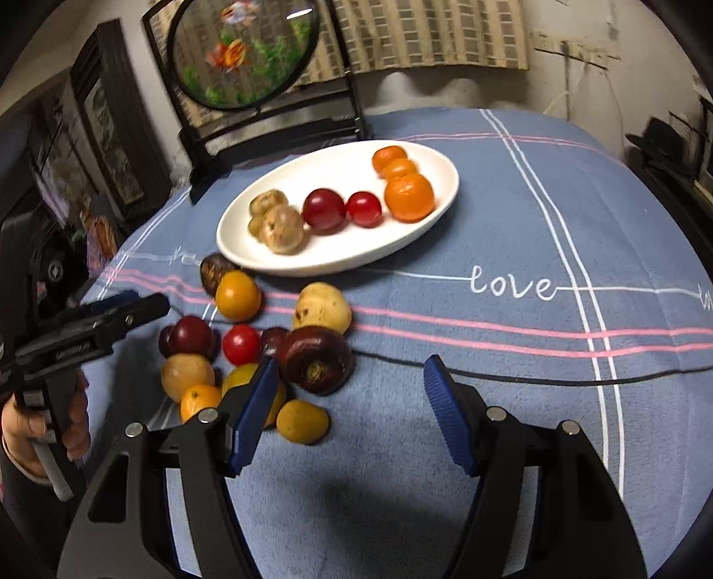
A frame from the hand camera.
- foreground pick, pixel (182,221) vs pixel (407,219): pixel (407,219)
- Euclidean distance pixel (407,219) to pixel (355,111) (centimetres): 25.9
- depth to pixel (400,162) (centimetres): 25.1
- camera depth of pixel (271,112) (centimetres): 38.0
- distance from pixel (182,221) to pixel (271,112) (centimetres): 24.3
